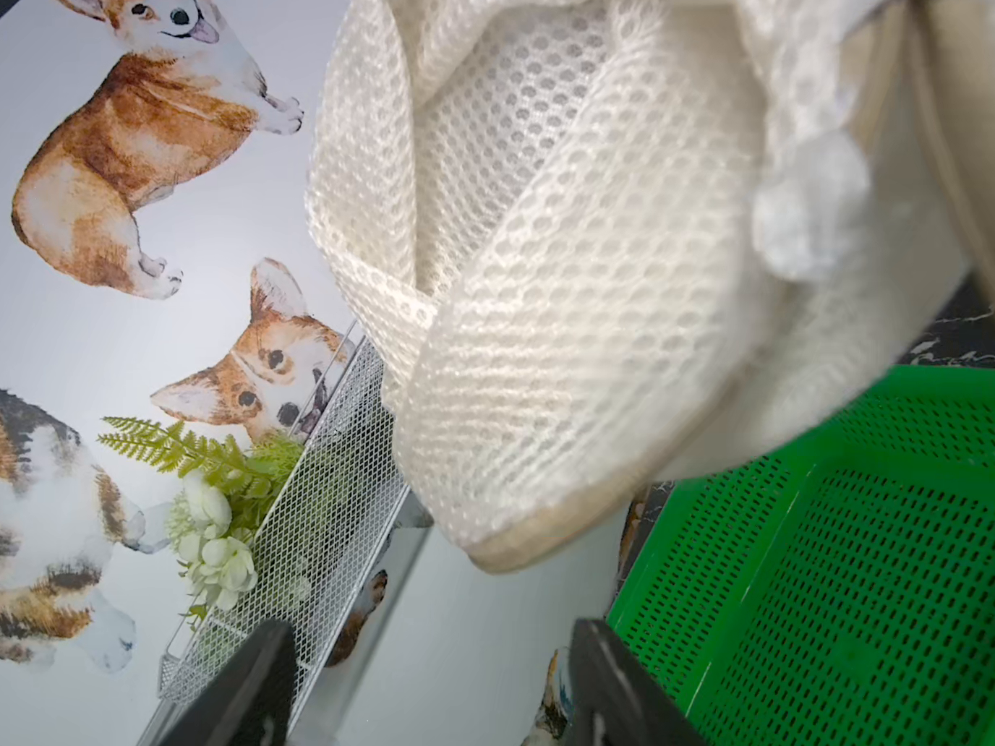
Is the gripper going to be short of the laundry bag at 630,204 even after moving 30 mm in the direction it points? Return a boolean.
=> false
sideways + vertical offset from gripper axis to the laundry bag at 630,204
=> It's 32 mm right and 75 mm up.
